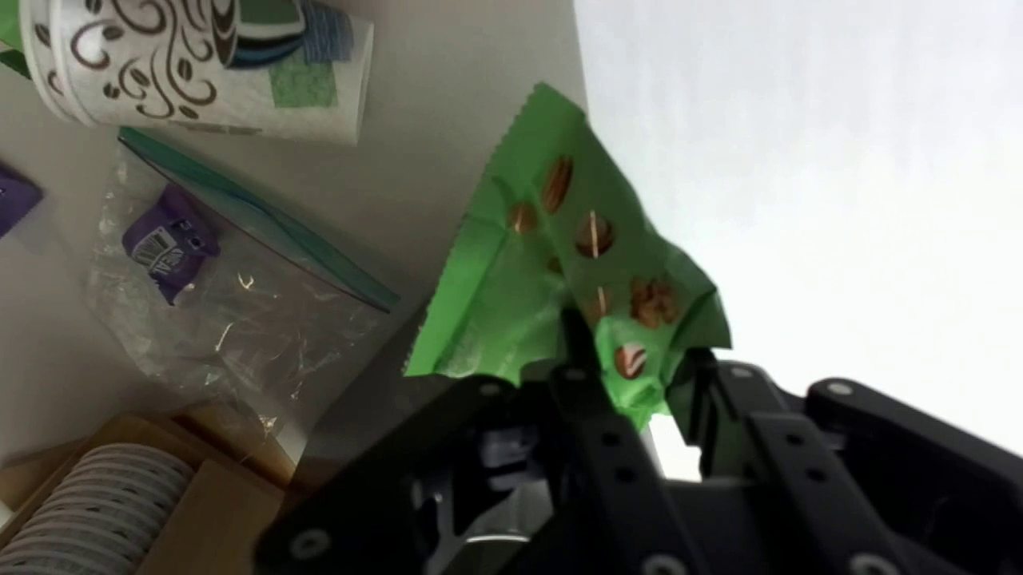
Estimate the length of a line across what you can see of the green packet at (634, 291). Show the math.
True size: about 7.8 cm
Endpoints: (461, 224), (729, 328)
Apparent size = sqrt((729 - 461)^2 + (328 - 224)^2) = 287 px
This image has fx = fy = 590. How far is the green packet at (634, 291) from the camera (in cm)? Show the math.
Distance = focal length * true size / apparent size = 590 * 7.8 / 287 = 16.0 cm
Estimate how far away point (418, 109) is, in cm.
32.4
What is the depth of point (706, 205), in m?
0.353
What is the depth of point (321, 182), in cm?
34.3
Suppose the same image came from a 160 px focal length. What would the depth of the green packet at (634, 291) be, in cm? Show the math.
Distance = focal length * true size / apparent size = 160 * 7.8 / 287 = 4.3 cm
